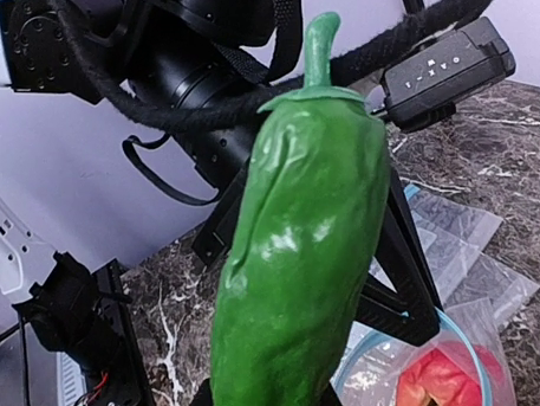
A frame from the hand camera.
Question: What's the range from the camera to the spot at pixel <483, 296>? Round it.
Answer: 13 inches

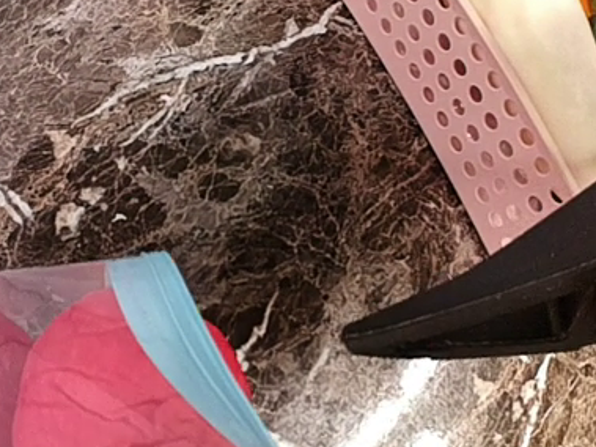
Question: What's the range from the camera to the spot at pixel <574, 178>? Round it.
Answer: 9 inches

